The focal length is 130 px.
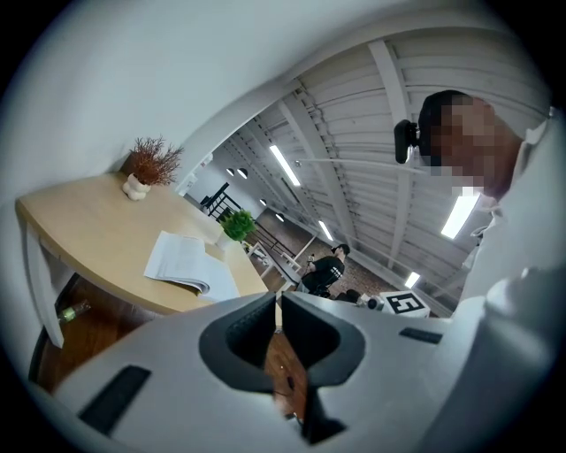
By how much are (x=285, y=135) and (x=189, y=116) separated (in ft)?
9.21

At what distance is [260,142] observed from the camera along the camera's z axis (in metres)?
3.55

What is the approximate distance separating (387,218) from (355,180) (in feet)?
3.74

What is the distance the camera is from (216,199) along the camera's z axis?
13.948 feet

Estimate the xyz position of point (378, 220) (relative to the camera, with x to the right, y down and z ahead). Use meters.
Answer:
(2.333, -0.123, 2.816)

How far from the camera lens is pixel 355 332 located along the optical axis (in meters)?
0.04

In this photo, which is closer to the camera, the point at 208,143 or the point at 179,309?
the point at 179,309

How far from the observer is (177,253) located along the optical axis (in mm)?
362

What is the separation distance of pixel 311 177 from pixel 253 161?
274.1 centimetres

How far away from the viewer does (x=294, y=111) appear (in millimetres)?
1819

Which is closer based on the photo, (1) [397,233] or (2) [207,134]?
(2) [207,134]

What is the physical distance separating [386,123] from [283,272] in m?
2.47

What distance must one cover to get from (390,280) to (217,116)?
5.48 m

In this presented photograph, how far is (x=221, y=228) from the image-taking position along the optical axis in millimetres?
1147

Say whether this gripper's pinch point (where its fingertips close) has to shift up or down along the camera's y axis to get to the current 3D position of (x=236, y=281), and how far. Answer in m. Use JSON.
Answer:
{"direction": "down", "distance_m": 0.209}

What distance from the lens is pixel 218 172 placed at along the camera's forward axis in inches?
185.68

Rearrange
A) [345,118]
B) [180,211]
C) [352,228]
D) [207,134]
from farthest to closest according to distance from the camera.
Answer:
1. [352,228]
2. [345,118]
3. [207,134]
4. [180,211]

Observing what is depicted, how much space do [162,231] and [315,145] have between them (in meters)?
2.62

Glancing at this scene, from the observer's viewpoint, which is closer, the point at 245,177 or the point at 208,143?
the point at 208,143

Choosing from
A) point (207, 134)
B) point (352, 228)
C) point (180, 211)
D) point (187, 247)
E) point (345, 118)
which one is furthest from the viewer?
point (352, 228)

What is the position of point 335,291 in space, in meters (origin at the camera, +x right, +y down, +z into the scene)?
(1.738, 2.147, 3.930)

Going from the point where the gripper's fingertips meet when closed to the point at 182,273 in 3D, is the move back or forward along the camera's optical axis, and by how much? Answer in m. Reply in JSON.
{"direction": "forward", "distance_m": 0.187}

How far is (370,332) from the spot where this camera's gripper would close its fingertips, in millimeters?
74

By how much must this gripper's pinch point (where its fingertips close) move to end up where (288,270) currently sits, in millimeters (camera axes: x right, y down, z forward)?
(94, 653, 1943)

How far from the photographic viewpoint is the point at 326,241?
4.73 metres

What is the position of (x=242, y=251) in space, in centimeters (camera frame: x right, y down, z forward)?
(-32.9, 21.6, 107.5)

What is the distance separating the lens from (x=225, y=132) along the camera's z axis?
131.3 cm
